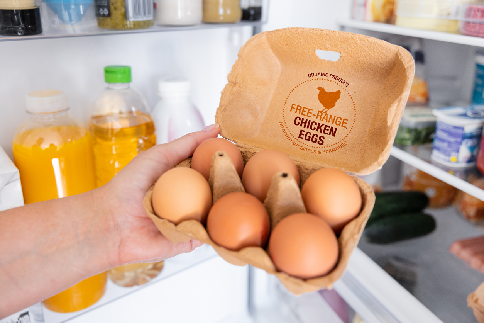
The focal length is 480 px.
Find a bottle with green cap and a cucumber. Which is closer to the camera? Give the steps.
Bottle with green cap: pixel (122, 147), depth: about 49.4 cm
Cucumber: pixel (399, 227), depth: about 62.5 cm
Compare the depths: 49.4 < 62.5
Answer: bottle with green cap
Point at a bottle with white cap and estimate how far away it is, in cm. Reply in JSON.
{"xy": [56, 173], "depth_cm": 44.6}
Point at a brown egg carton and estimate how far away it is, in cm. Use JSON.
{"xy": [276, 211], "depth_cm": 33.1}
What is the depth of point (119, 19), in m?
0.438
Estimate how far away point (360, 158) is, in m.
0.382
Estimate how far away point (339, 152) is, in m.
0.393
